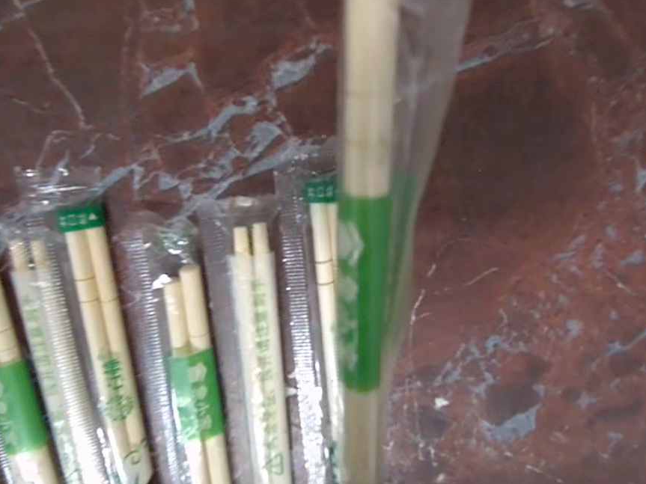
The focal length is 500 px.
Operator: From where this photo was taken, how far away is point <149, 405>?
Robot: It's about 161 mm away.
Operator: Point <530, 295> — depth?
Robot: Depth: 149 mm.
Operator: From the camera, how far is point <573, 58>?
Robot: I'd estimate 134 mm.
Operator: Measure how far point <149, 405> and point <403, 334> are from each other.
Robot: Straight line: 81 mm.
